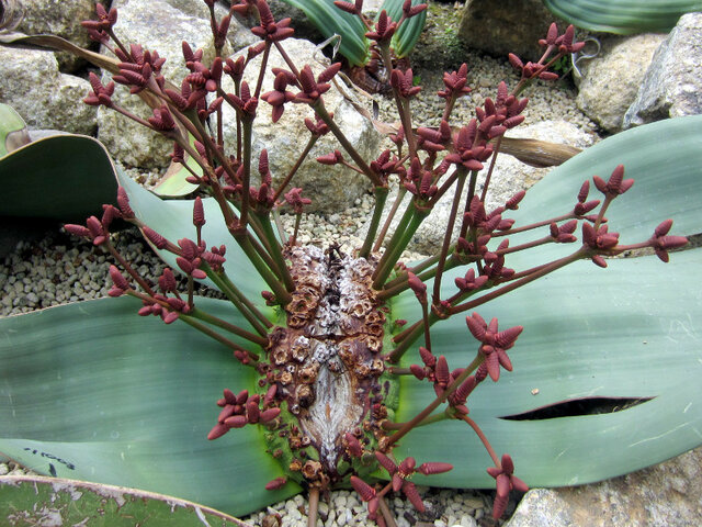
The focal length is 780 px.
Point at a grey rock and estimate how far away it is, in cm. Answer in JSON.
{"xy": [500, 180], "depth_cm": 76.3}
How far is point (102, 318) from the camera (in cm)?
55.2
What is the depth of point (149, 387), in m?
0.545
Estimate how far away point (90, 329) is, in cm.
54.9
